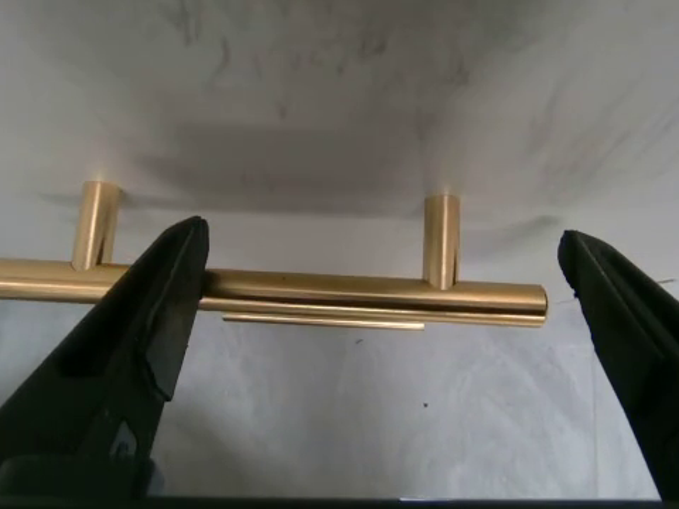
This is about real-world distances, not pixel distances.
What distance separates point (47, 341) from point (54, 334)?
1.2cm

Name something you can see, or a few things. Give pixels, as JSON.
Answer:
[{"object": "brass bar", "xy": [328, 289]}]

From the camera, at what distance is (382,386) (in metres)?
0.509

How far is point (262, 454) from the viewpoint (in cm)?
50.9

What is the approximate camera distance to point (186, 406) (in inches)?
20.46

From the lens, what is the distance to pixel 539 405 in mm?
494

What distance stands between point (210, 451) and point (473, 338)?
31.5 centimetres

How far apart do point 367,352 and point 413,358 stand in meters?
0.052

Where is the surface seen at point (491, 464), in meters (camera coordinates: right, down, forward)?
(0.162, 0.223, 0.487)

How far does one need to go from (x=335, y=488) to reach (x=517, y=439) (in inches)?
7.92

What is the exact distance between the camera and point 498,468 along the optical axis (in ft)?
1.593

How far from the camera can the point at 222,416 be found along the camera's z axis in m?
0.518

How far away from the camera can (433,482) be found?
0.489 meters

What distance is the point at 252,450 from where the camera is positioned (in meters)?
0.511

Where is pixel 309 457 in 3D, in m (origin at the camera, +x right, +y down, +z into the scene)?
(-0.032, 0.220, 0.505)
